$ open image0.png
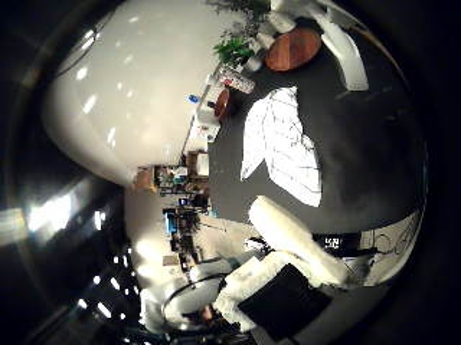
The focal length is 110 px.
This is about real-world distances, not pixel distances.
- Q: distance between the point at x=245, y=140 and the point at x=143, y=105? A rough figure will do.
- 1060 millimeters
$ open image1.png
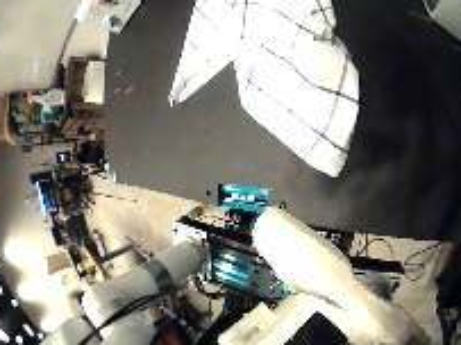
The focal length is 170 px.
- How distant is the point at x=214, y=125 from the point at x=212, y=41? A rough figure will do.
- 153 millimeters
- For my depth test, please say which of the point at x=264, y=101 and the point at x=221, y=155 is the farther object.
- The point at x=221, y=155
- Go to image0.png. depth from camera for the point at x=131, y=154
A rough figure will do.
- 1515 millimeters
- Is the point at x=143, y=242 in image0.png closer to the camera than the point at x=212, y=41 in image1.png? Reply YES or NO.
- NO
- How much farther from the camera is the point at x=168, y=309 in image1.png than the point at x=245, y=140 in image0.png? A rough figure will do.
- 1665 millimeters
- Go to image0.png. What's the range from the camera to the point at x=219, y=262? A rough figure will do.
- 381 millimeters
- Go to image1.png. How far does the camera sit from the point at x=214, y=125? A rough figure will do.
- 301 millimeters
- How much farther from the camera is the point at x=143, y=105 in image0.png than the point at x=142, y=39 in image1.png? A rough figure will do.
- 391 millimeters
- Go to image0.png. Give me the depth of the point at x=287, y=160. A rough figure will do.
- 297 millimeters
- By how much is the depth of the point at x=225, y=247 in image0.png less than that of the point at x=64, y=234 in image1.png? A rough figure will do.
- 1014 millimeters
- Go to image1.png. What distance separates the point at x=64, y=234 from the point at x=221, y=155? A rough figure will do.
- 5365 millimeters
